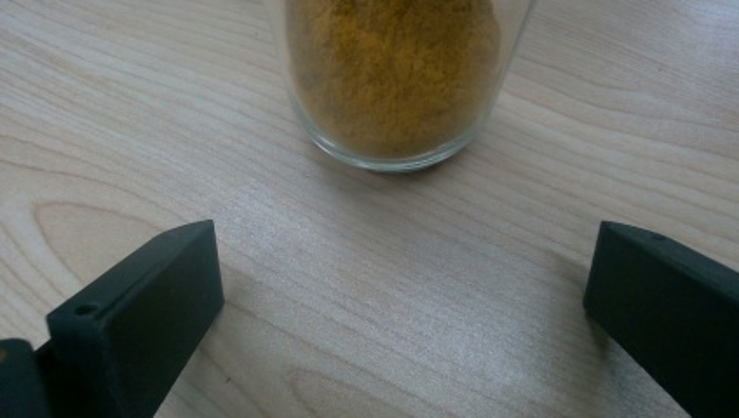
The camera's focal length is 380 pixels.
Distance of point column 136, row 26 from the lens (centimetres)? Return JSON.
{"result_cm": 14.2}
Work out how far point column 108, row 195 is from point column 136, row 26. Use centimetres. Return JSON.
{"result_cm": 7.4}
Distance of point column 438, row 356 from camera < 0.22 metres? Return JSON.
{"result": true}
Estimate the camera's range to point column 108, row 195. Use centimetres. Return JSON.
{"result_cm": 10.9}
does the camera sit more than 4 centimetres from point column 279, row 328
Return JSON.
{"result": true}
